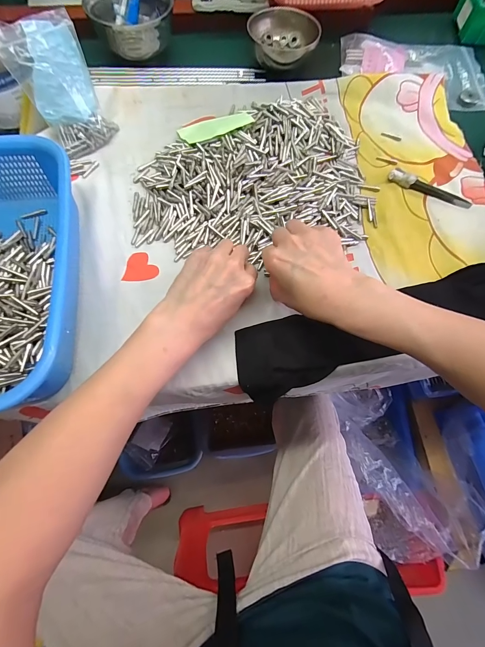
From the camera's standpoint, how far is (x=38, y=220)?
0.359 meters

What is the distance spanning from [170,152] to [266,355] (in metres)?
0.299

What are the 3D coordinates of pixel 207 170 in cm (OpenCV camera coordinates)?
(-4.3, -19.0, 37.5)

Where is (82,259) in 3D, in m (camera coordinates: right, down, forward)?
(-0.182, -0.073, 0.344)

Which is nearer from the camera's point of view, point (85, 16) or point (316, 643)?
point (316, 643)

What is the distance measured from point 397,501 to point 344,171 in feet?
2.231

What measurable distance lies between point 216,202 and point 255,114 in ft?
0.540

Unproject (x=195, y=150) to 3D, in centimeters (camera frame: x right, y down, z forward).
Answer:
(-6.1, -22.4, 39.0)

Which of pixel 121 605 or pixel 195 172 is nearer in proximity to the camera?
pixel 195 172

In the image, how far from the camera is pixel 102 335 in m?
0.316

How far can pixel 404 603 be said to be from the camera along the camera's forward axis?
35.3cm

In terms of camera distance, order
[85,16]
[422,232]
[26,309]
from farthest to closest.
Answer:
[85,16], [422,232], [26,309]

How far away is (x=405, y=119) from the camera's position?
44.3 cm

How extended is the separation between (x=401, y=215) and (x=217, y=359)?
11.48 inches

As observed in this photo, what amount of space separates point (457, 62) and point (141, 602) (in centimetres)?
94.8

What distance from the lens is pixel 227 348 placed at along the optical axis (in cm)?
31.5

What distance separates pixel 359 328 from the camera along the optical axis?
0.817 ft

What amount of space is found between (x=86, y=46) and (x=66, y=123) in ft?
0.491

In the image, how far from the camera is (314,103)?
45.3 centimetres

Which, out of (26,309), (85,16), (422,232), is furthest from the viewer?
(85,16)

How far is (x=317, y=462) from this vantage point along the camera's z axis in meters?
0.516

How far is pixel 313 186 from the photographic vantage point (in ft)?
1.263

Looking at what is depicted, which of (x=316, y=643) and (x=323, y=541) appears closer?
(x=316, y=643)
